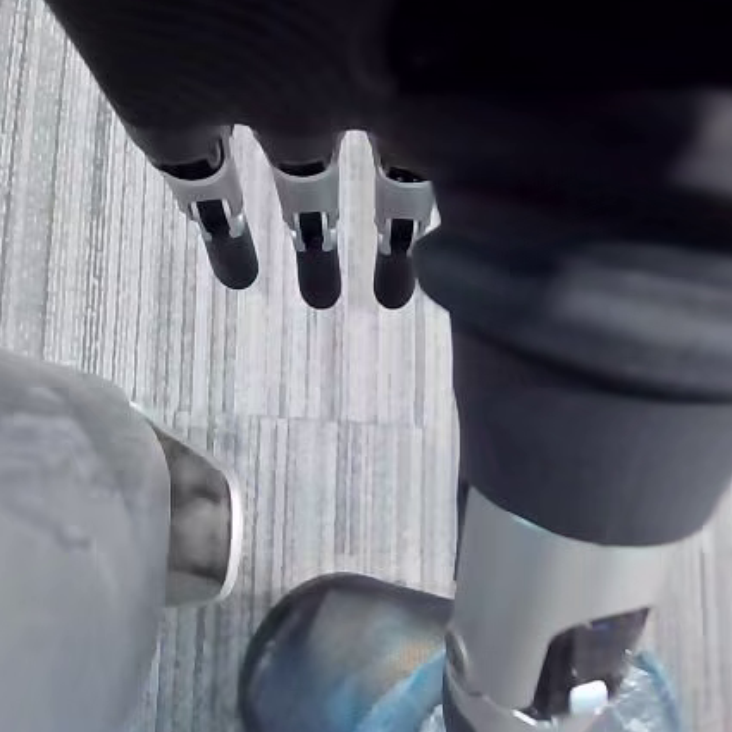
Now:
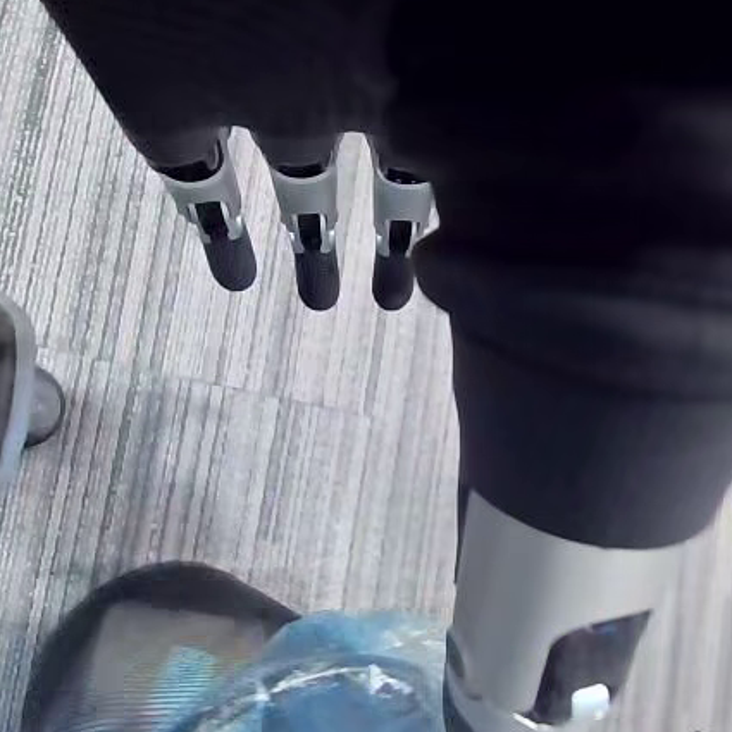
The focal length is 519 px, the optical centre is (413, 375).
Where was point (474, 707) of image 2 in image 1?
on the gripper
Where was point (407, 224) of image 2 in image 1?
on the gripper
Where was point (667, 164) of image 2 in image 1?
on the gripper
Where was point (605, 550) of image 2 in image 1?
on the gripper
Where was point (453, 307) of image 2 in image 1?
on the gripper
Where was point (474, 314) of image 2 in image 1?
on the gripper
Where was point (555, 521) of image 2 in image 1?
on the gripper
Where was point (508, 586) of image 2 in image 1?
on the gripper
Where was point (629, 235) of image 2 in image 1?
on the gripper
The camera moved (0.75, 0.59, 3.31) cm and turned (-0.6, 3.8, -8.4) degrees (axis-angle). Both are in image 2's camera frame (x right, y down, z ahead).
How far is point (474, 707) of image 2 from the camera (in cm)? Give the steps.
Match in image 1: it moves with the camera, so can't triangulate
Depth ≈ 9.2 cm
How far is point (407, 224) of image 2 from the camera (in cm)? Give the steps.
Match in image 1: it moves with the camera, so can't triangulate
Depth ≈ 13.8 cm
